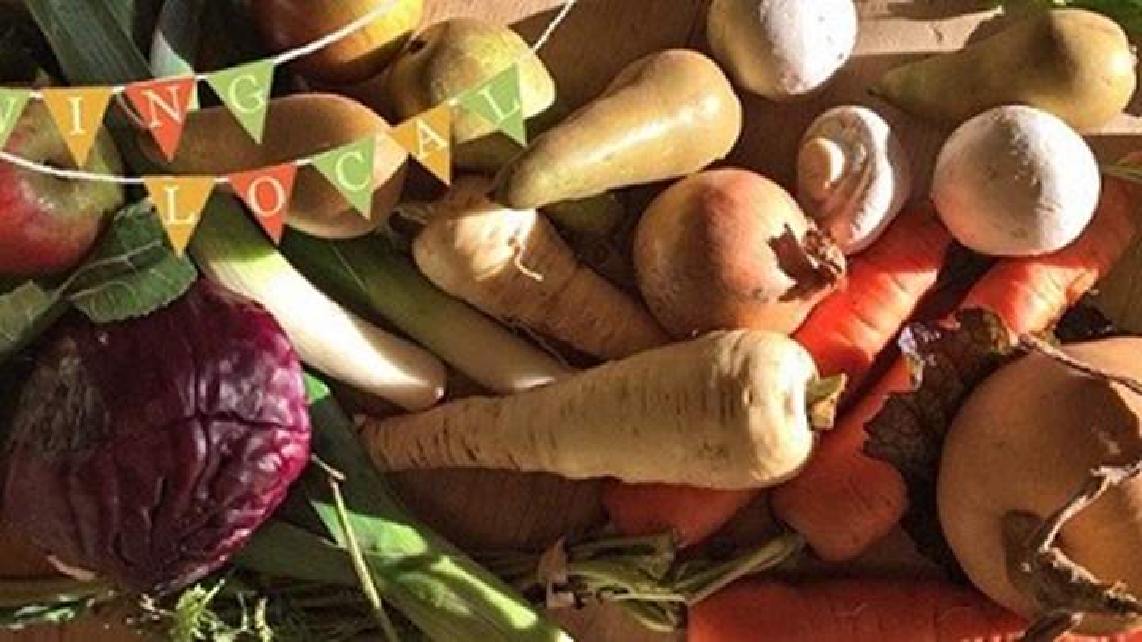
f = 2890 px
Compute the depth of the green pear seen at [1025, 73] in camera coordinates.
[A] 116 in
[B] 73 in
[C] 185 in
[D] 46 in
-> D
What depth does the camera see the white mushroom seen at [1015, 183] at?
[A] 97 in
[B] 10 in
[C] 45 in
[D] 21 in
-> C
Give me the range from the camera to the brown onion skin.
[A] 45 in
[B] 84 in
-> A
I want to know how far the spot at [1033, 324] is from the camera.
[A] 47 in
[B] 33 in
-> A
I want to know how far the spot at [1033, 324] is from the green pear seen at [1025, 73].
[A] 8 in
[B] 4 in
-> B
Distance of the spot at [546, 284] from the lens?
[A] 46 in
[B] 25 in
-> A
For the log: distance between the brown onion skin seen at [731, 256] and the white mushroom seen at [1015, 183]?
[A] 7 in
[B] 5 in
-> B
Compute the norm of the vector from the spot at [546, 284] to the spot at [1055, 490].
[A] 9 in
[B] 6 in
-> A
